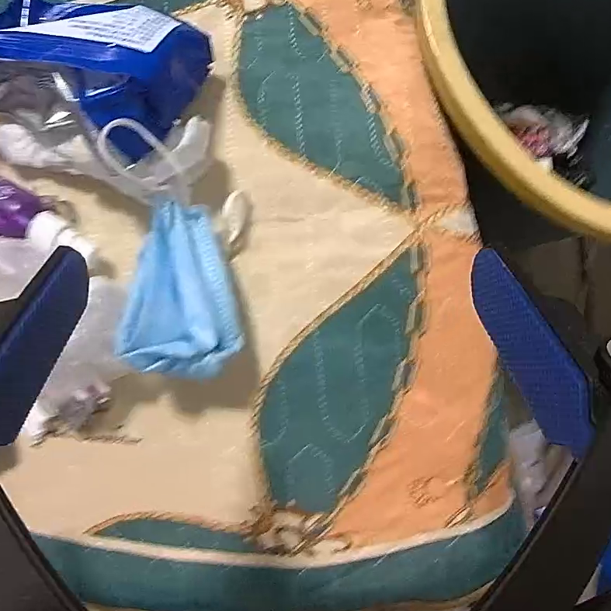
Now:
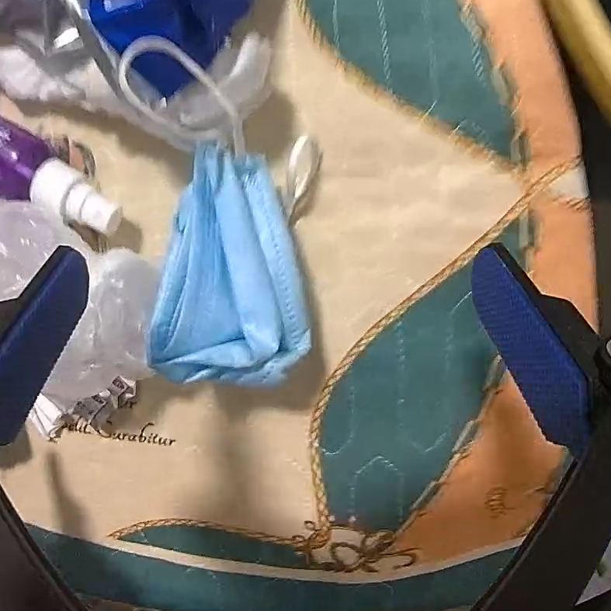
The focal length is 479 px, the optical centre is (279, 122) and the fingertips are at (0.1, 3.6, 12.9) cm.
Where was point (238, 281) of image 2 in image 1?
[185, 295]
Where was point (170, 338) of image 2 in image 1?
[133, 335]
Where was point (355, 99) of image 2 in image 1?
[277, 163]
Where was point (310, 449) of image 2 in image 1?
[252, 441]
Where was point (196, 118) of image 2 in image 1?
[156, 179]
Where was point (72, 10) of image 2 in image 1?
[63, 96]
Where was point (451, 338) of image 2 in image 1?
[360, 346]
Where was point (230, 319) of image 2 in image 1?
[179, 323]
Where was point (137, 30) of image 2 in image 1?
[111, 113]
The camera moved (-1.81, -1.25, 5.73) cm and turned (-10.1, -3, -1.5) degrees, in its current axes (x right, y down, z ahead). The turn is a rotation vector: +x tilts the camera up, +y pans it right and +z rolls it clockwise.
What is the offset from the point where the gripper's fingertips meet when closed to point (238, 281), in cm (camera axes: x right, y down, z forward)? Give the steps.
Same point in image 1: (185, 295)
Lens distortion: too large to triangulate
Depth ≈ 14.6 cm
Right of the camera ≈ -1.3 cm
Down from the camera ≈ 5.1 cm
From the fingertips = (right, down, depth) - fingertips = (-1.3, 5.1, 14.6) - (0.1, 3.6, 12.9) = (-1.4, 1.5, 1.7) cm
Is that point where the fingertips would close? no
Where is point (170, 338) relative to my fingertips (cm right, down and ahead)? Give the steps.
Same point in image 1: (133, 335)
Lens distortion: too large to triangulate
Depth ≈ 13.5 cm
Right of the camera ≈ -3.4 cm
Down from the camera ≈ 6.7 cm
From the fingertips = (right, down, depth) - fingertips = (-3.4, 6.7, 13.5) - (0.1, 3.6, 12.9) = (-3.5, 3.1, 0.6) cm
Is that point where the fingertips would close? no
